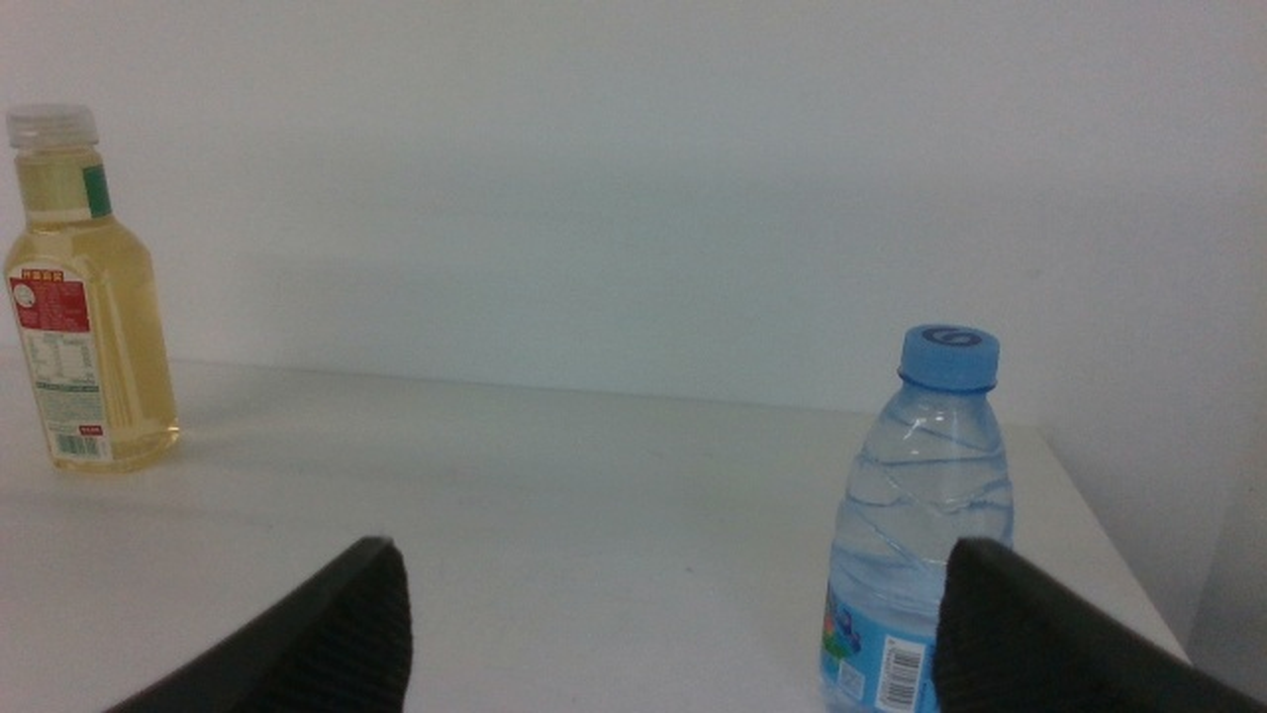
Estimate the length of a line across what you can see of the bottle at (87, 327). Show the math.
Real size ~ 20.6 cm
Edges: (50, 105), (112, 471)
Size in pixels = sqrt((112 - 50)**2 + (471 - 105)**2) = 371 px
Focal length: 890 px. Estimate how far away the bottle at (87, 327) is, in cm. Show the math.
Distance from the camera = focal length * real size / size in pixels = 890 * 20.6 / 371 = 49.4 cm
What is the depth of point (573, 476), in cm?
54.8
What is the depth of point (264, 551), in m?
0.46
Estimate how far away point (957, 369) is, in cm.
30.3
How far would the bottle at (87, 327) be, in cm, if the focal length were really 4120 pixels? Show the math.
Distance from the camera = focal length * real size / size in pixels = 4120 * 20.6 / 371 = 228.8 cm
